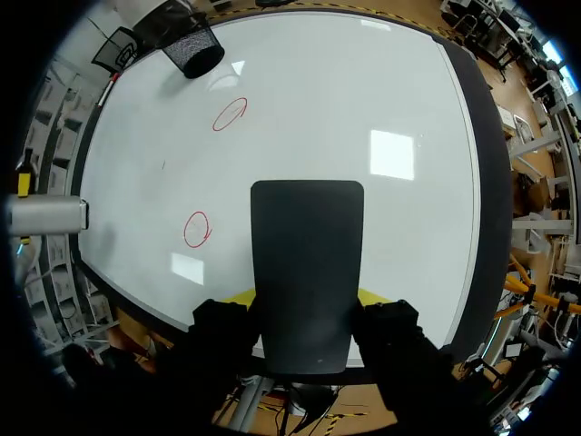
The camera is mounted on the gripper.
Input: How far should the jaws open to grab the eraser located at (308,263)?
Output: about 1.9 in
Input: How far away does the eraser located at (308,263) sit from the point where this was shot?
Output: about 3.3 in
